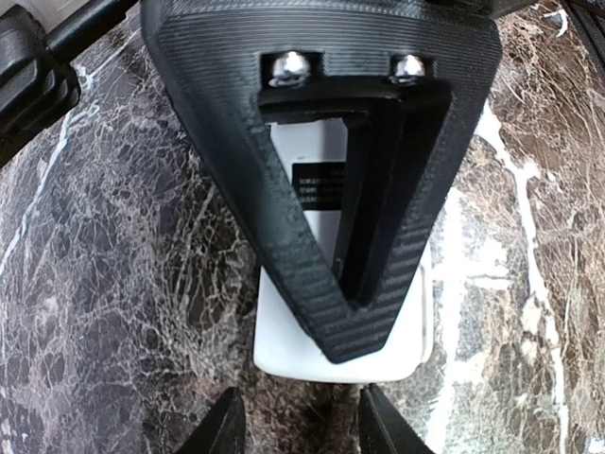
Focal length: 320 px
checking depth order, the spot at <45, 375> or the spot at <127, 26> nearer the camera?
The spot at <45, 375>
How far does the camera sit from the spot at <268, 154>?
Approximately 49 mm
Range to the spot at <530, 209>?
Approximately 115 mm
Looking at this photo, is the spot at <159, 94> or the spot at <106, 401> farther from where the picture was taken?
The spot at <159, 94>
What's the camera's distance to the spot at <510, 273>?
Approximately 108 mm
